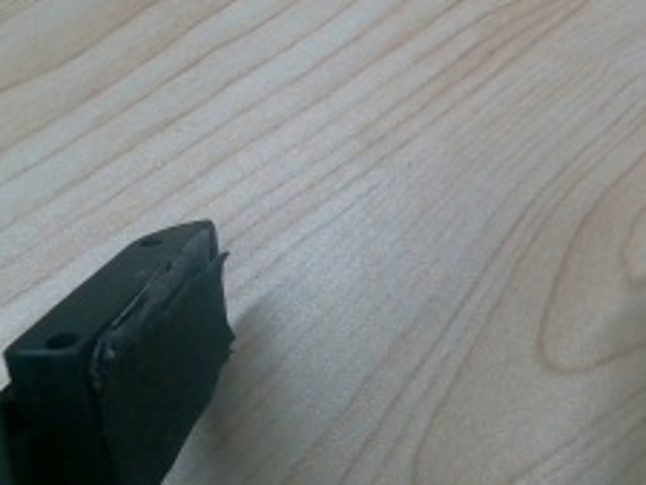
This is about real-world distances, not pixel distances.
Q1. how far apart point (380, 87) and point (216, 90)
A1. About 1.3 inches

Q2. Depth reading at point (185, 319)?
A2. About 3.3 inches

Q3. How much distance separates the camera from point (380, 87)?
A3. About 5.0 inches

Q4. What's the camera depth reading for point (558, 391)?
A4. About 3.7 inches

